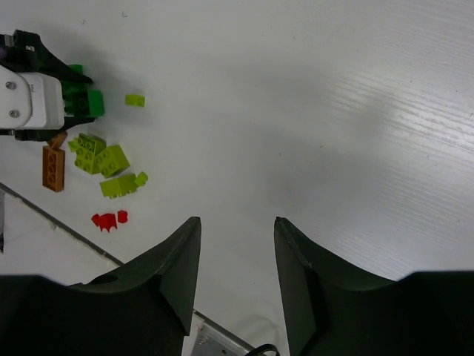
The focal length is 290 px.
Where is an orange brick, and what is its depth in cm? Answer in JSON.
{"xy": [53, 157], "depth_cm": 41.9}
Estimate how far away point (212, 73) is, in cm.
30.6
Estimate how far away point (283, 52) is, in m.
0.27
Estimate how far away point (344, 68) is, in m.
0.26
